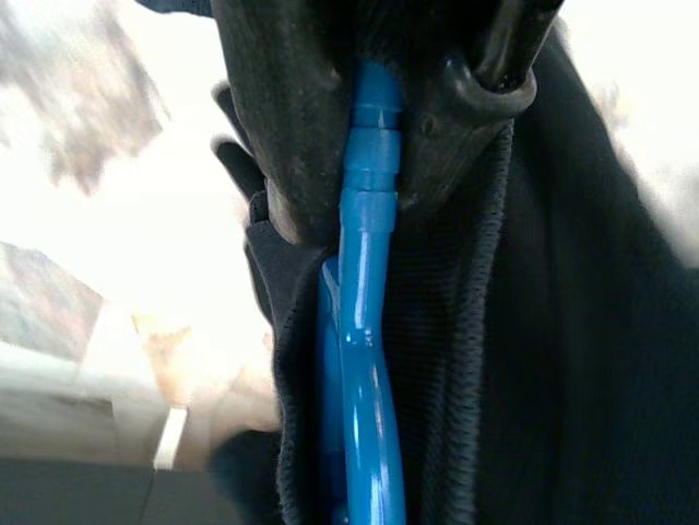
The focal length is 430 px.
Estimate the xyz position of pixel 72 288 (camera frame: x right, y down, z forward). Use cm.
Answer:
(-57.0, 3.8, 90.1)

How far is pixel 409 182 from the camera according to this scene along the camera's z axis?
0.066 metres

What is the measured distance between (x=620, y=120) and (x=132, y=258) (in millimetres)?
971

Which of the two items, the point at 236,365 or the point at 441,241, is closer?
the point at 441,241

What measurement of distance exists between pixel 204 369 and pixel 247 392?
0.430 feet

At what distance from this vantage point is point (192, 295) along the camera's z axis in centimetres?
93.5

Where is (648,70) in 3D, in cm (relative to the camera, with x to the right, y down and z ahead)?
(52.3, -34.5, 74.3)

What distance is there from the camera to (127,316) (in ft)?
3.130

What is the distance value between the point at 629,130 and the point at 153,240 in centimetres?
93.0

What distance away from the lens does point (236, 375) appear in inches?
42.57

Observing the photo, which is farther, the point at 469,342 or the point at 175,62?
the point at 175,62

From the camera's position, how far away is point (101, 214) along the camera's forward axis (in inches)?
31.85

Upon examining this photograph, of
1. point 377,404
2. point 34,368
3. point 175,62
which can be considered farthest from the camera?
point 34,368

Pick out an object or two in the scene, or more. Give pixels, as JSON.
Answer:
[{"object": "blue hanger", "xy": [366, 362]}]

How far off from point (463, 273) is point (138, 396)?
120.2 cm

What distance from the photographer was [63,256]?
856 mm

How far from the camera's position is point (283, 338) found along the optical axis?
3.38 inches

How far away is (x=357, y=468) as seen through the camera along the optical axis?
66 mm
